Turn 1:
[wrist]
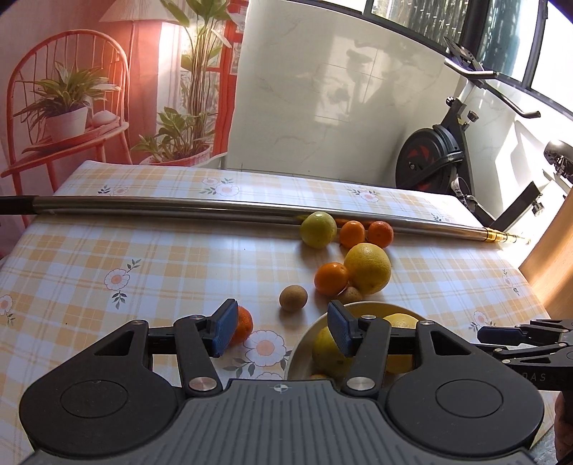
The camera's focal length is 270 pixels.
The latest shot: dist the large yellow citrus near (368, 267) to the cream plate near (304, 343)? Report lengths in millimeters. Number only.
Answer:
114
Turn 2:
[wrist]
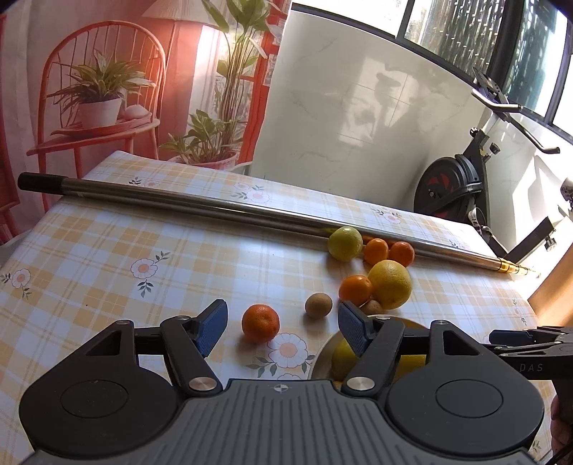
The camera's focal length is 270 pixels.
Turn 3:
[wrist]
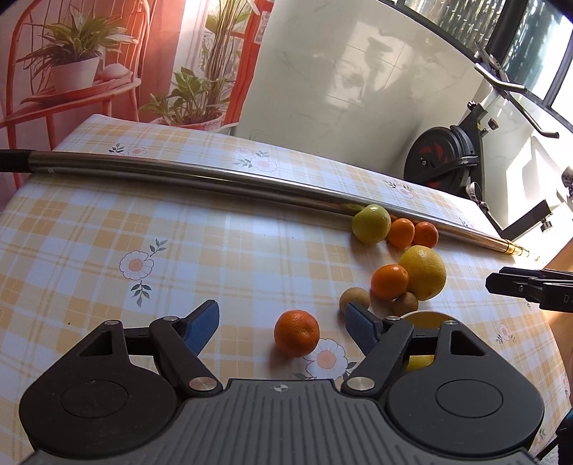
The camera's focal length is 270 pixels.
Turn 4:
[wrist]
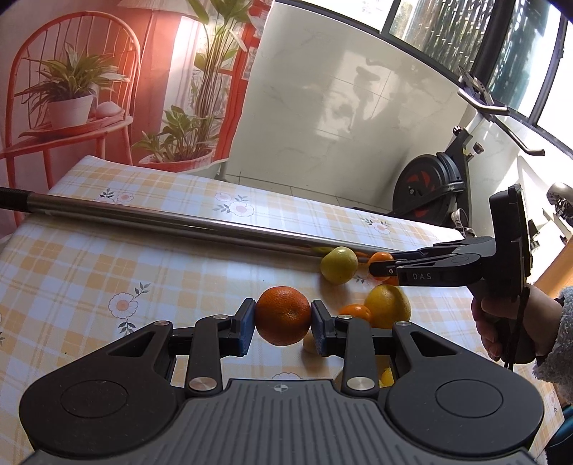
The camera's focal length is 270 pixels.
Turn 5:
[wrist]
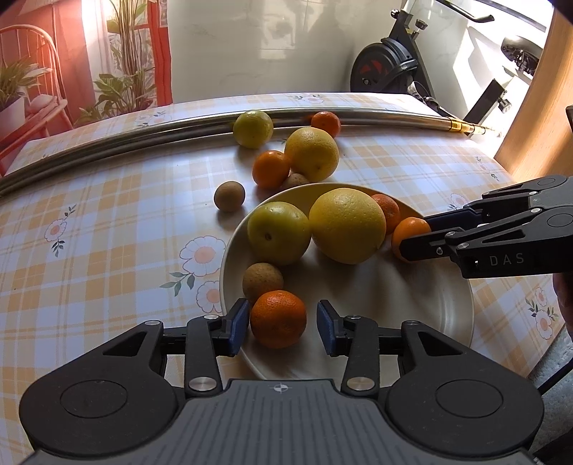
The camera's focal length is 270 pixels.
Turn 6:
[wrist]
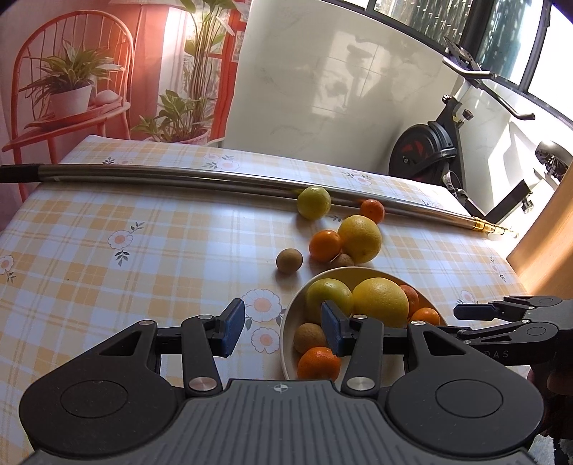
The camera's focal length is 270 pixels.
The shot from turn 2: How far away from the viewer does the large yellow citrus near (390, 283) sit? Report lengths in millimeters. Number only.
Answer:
286
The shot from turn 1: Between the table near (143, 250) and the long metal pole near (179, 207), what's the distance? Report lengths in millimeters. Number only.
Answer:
77
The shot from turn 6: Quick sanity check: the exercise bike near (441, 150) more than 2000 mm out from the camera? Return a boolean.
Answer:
false
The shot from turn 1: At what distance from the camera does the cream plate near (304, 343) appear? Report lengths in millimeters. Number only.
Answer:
221
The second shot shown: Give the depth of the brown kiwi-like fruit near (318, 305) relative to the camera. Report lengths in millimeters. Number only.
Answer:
271
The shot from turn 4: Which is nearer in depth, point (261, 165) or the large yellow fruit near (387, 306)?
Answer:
large yellow fruit near (387, 306)
